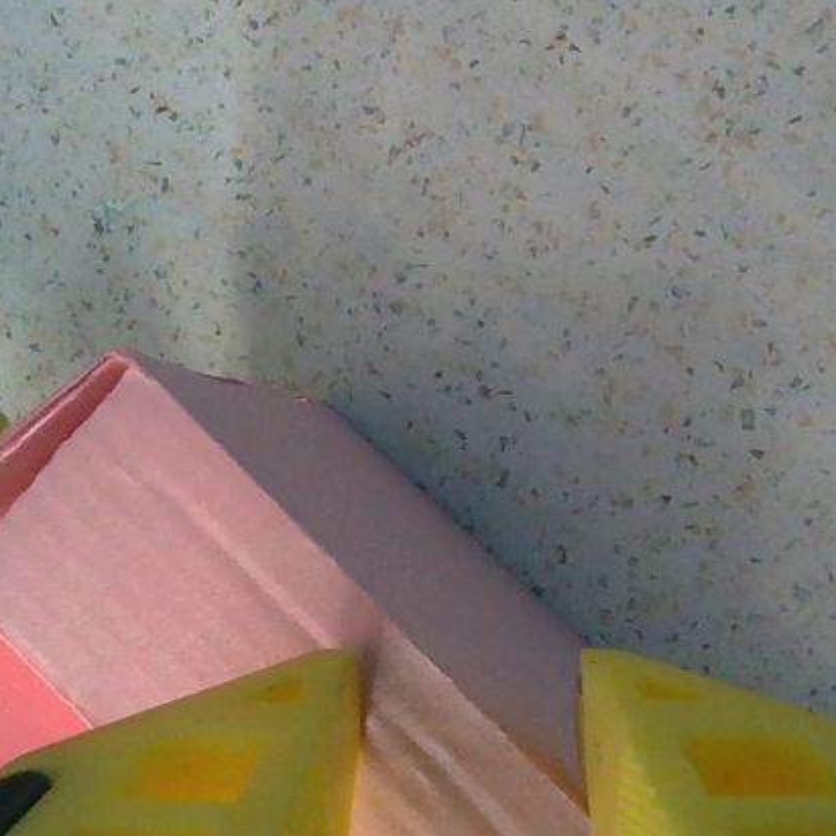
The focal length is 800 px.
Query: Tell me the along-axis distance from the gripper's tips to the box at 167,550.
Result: 2 centimetres
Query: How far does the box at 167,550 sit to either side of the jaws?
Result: 4 centimetres left
